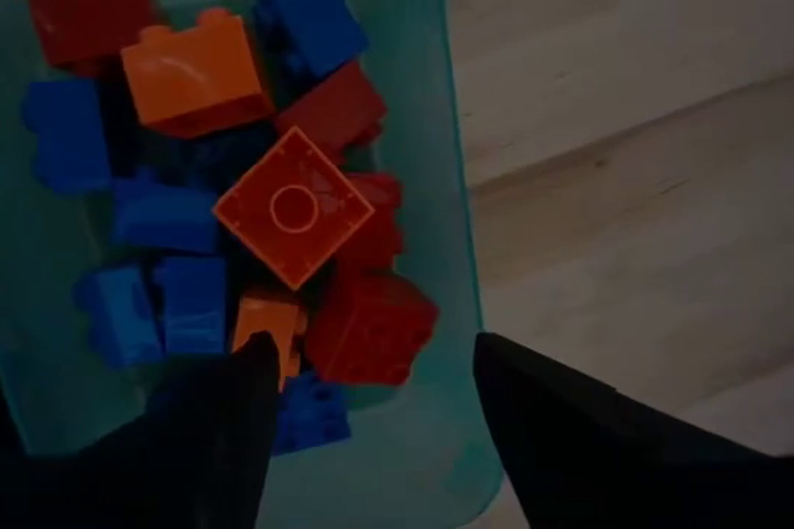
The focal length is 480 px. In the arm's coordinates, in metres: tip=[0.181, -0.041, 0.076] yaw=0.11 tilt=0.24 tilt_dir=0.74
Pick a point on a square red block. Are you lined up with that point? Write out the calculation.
Square red block: at (293, 207)
Spot straight below the gripper: (351, 310)
Gap right in the image ≈ -0.017 m
Gap up in the image ≈ 0.031 m
Image right, in the arm's axes = (cos(yaw), sin(yaw)) = (cos(0.11), sin(0.11)) = (0.994, 0.110)
Image up, in the arm's axes = (-sin(yaw), cos(yaw)) = (-0.110, 0.994)
Move = gap right × image right + gap up × image up = -0.017 × (0.994, 0.110) + 0.031 × (-0.110, 0.994) = (-0.020, 0.029) m
Target = tip + move = (0.181, -0.041) + (-0.020, 0.029) = (0.161, -0.012) m
Distance to move = √((-0.020)² + 0.029²) = 0.035 m
Lined up (within 0.02 m)? 0.035 ≥ 0.02, so no
